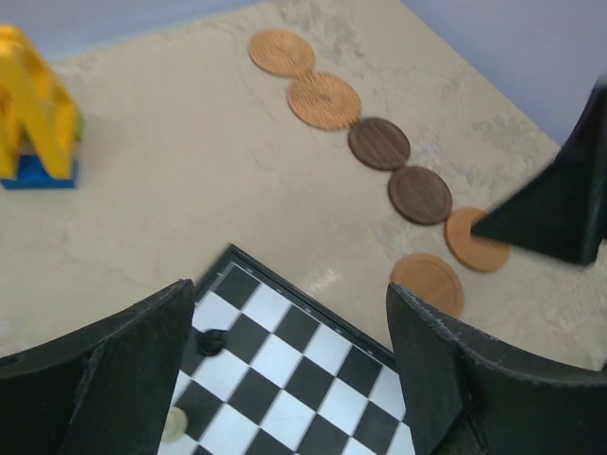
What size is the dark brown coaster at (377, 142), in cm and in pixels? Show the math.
True size ≈ 8.5 cm
Edge pixels: (357, 122), (400, 165)
Apparent size = √((400 - 357)² + (165 - 122)²) = 61 px
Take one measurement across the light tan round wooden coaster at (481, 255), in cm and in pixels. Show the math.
True size ≈ 8.9 cm
Edge pixels: (453, 211), (495, 270)
Apparent size = √((495 - 453)² + (270 - 211)²) = 72 px
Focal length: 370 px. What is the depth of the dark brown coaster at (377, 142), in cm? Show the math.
Distance from the camera = focal length · true size / apparent size = 370 · 8.5 / 61 = 51.6 cm
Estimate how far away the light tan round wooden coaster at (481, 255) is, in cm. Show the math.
Distance from the camera = focal length · true size / apparent size = 370 · 8.9 / 72 = 45.7 cm
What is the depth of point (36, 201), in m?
0.376
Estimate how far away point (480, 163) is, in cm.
54.2
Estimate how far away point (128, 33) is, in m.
0.509
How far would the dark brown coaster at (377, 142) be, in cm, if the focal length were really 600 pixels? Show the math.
Distance from the camera = focal length · true size / apparent size = 600 · 8.5 / 61 = 83.6 cm
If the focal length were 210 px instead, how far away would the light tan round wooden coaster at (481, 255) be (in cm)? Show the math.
Distance from the camera = focal length · true size / apparent size = 210 · 8.9 / 72 = 26.0 cm
